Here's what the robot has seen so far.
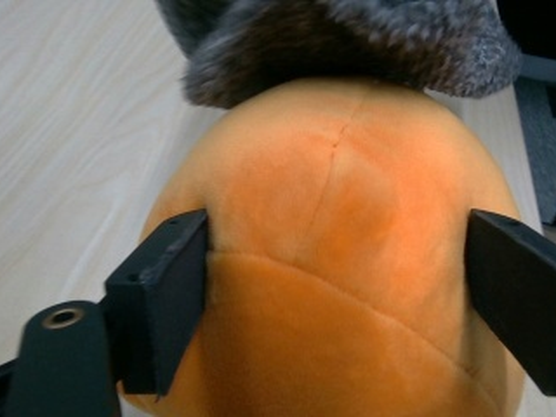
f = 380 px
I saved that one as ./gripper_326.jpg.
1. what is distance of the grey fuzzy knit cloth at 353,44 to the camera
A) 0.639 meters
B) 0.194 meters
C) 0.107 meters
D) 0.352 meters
C
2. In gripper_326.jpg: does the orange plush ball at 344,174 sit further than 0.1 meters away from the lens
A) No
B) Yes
A
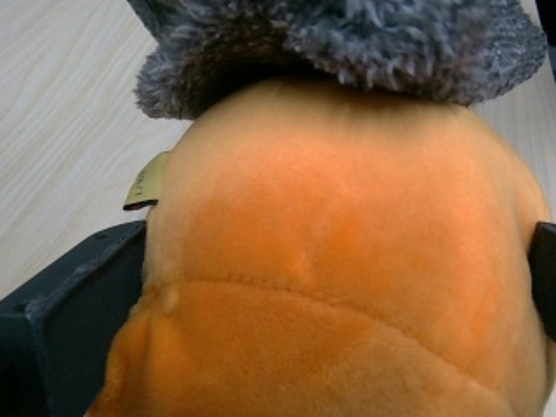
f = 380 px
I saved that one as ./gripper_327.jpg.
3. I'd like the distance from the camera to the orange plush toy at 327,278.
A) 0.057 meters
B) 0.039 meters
A
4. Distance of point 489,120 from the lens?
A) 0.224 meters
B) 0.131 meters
A
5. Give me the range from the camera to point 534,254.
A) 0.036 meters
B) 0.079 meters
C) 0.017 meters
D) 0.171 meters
B
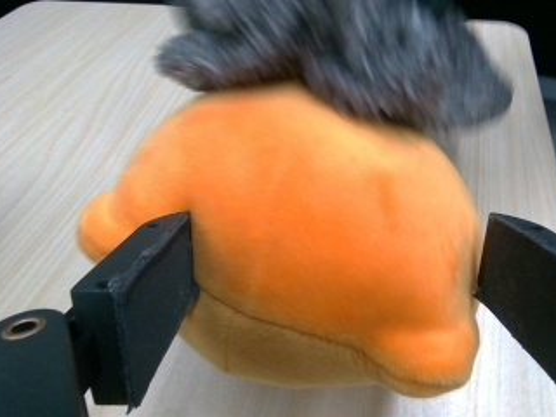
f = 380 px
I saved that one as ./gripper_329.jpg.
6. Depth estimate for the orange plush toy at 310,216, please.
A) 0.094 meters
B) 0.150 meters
A
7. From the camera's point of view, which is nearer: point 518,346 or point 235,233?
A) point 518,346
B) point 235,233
B
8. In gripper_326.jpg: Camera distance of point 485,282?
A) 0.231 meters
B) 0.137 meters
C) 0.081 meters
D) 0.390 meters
C
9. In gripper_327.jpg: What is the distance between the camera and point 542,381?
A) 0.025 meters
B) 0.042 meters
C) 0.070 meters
C
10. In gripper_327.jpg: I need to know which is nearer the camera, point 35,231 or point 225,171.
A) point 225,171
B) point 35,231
A
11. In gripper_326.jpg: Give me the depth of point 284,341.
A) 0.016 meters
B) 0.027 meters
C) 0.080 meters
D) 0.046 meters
C
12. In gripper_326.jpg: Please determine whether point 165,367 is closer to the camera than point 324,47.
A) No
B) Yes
B
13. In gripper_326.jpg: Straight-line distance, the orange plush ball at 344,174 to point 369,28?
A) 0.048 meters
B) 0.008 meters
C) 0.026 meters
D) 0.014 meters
A
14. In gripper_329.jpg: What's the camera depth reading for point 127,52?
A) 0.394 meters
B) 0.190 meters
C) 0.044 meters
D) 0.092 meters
A
